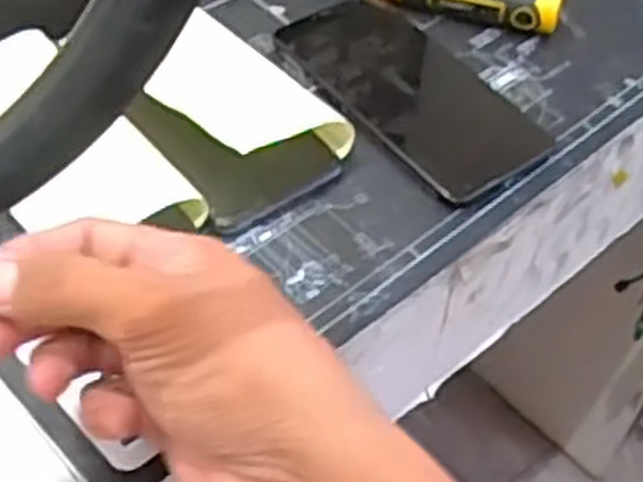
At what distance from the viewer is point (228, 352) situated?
0.298m

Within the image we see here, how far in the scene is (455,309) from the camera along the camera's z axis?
486 millimetres

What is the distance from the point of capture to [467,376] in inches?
49.70

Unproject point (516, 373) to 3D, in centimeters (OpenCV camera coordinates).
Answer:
(24.6, 16.6, 123.0)

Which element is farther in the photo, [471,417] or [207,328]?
[471,417]

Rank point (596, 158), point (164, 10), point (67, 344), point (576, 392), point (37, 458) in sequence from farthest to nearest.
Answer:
point (576, 392), point (596, 158), point (37, 458), point (67, 344), point (164, 10)

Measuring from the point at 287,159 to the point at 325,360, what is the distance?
180 mm

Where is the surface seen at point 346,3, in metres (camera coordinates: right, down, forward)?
(0.014, -0.131, 0.544)

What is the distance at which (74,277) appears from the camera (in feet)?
0.980

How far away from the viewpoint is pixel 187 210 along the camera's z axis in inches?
17.69

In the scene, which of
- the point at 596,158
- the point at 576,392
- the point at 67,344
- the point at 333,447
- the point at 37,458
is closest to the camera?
the point at 333,447

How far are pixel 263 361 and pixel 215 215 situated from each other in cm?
16.5

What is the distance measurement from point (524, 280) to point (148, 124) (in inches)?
8.47

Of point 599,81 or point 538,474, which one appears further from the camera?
point 538,474

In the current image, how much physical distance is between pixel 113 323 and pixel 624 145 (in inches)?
12.53

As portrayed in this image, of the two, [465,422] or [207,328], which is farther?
[465,422]

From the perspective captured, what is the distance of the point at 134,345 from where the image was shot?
0.980 ft

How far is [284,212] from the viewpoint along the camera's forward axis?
1.511 ft

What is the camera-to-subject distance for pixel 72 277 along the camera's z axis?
299 millimetres

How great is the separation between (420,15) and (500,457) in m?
0.833

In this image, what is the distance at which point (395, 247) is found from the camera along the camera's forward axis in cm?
44.9

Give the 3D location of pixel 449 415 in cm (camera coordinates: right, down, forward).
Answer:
(16.4, 22.4, 125.4)

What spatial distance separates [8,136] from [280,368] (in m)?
0.128
